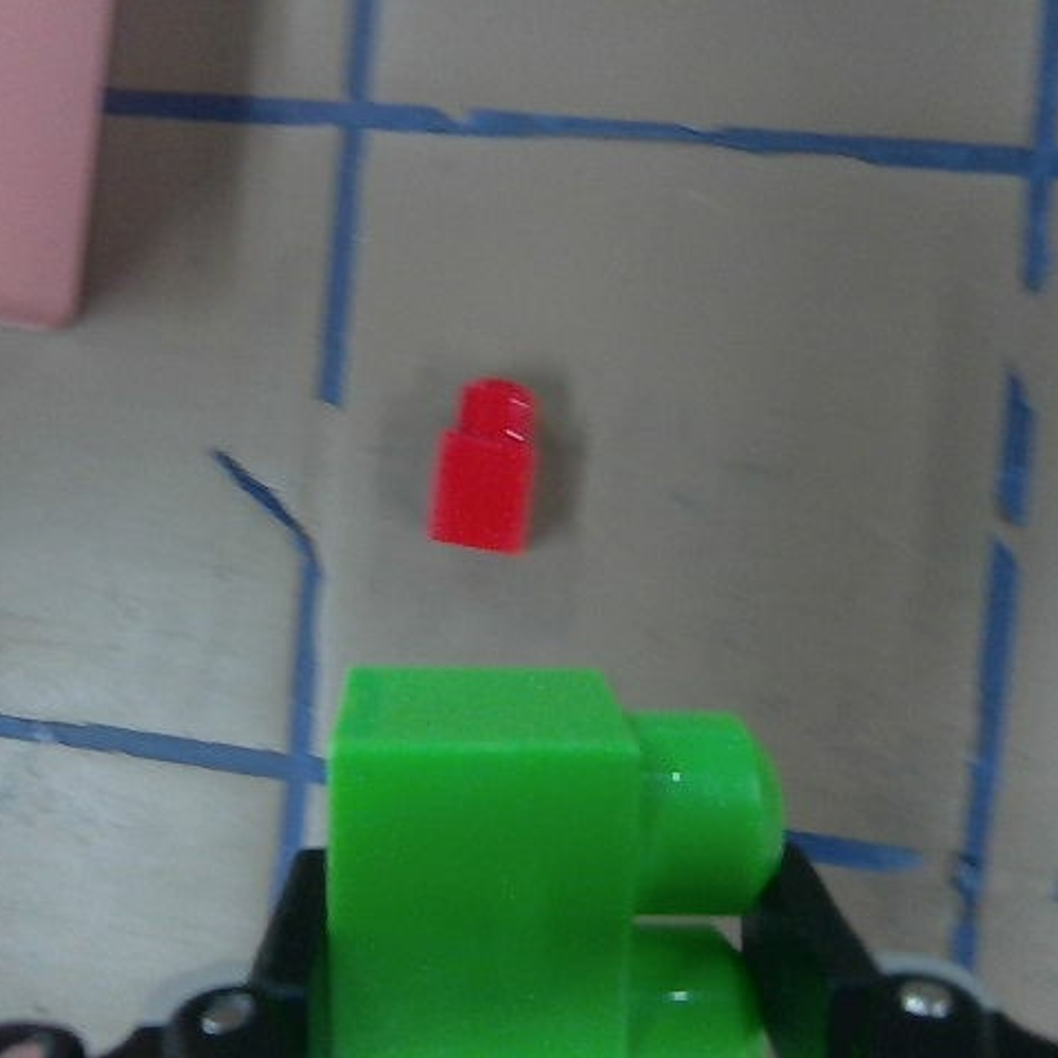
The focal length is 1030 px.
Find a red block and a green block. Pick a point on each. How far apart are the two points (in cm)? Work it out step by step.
Red block: at (485, 476), depth ~ 33.8 cm
Green block: at (514, 815), depth ~ 12.7 cm
Gap across the image ~ 5.2 cm
Depth gap = 33.8 - 12.7 = 21.1 cm
Distance = sqrt(gap across the image**2 + depth gap**2) = sqrt(5.2**2 + 21.1**2) = 21.7 cm
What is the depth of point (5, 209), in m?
0.327
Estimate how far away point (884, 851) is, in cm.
35.5
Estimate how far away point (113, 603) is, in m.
0.392
